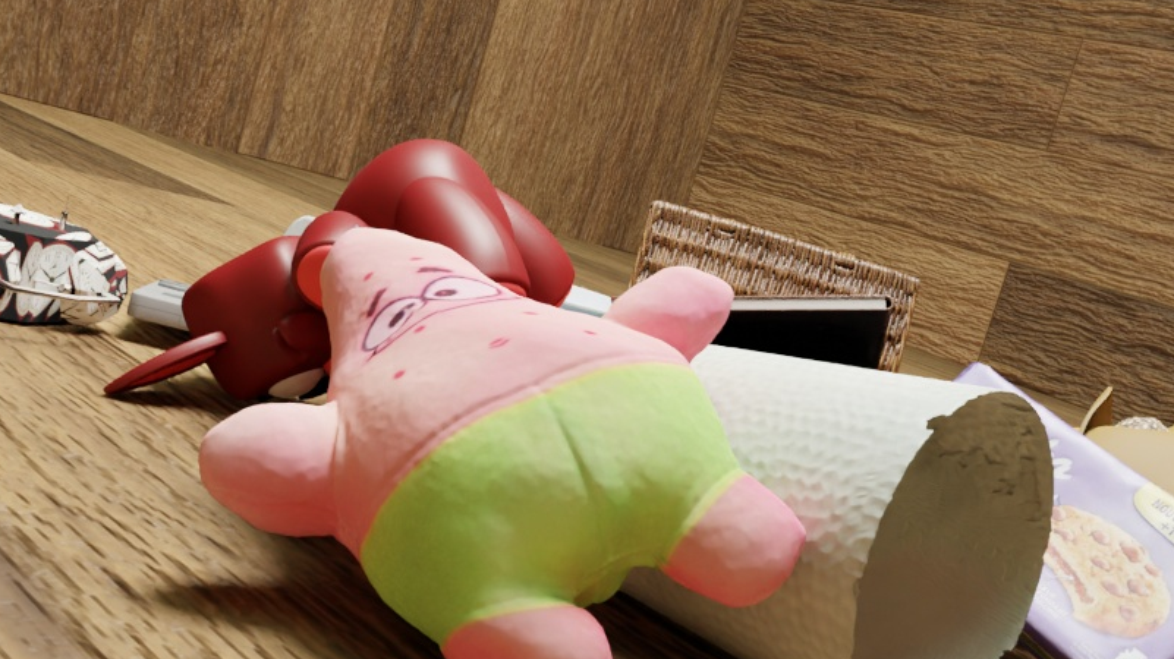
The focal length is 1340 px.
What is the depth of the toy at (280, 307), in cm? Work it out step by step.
Edges: (105, 393), (550, 230)
Physical size ≈ 24.0 cm
Apparent size = √((550 - 105)² + (393 - 230)²) = 474 px
Distance from the camera = focal length · physical size / apparent size = 1340 · 24.0 / 474 = 67.8 cm
